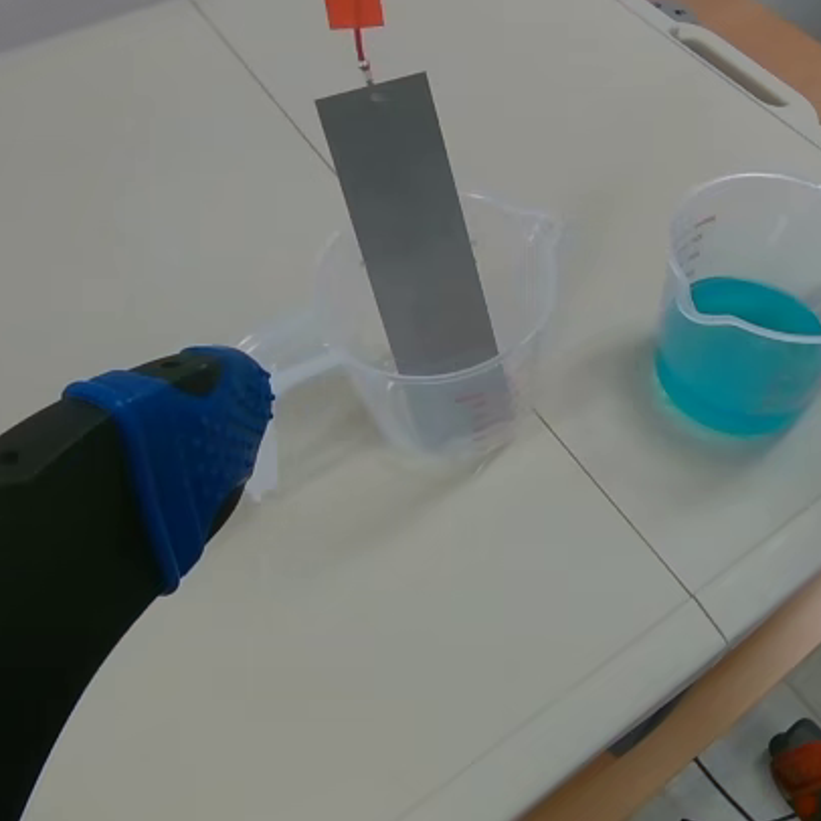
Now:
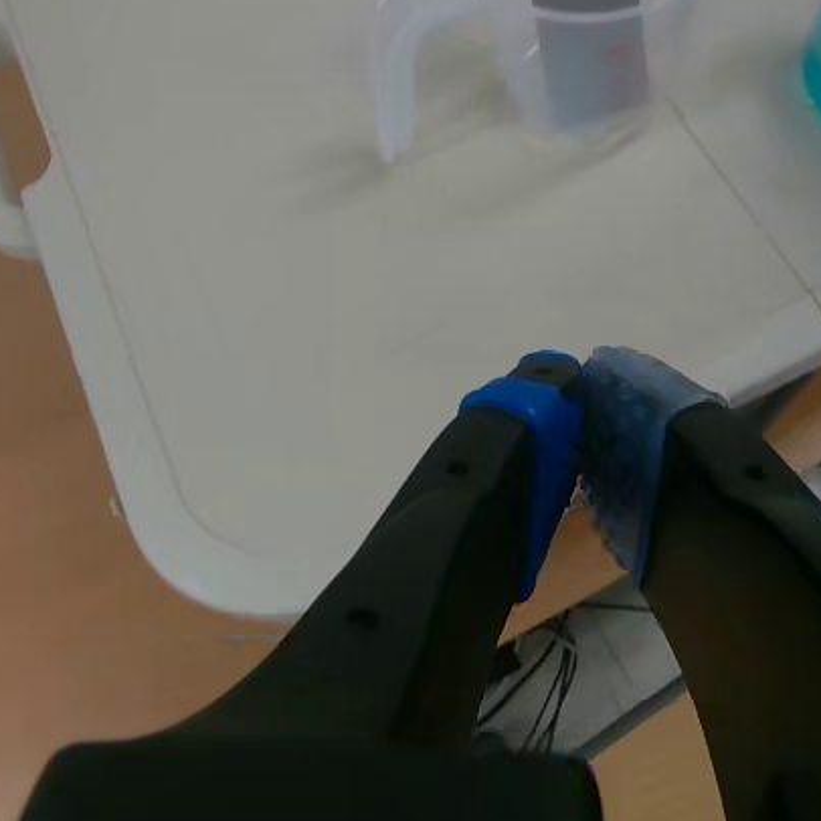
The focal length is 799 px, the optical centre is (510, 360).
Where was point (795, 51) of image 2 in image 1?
[647, 347]
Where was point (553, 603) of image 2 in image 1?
out of view
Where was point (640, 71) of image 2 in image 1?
[497, 402]
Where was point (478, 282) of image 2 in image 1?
[356, 626]
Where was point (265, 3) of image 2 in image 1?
[129, 340]
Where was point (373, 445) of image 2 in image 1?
out of view
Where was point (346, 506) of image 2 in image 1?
out of view
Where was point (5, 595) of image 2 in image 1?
out of view
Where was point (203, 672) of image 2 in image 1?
out of view
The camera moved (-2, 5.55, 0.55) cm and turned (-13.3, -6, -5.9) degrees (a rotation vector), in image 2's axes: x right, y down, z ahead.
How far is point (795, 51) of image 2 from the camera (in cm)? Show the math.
Match in image 1: (647, 347)
Lens distortion: small
Corrected for the turn = (647, 347) rotated by (13.3, 6, 5.9) degrees = (751, 175)
Disparity in y = 175 - 51 = 124 px
Pixels from centre = 175 - 360 = -185 px
Depth = (focal length * move down - pixels from centre * move ahead) / disparity = (799 * 5.55 - (-185) * 0.55) / 124 = (4434.45 - (-101.75)) / 124 = 4536.2 / 124 = 36.6 cm
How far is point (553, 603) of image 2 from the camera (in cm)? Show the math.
Match in image 1: out of view, so can't triangulate
Depth by eye: about 49.0 cm
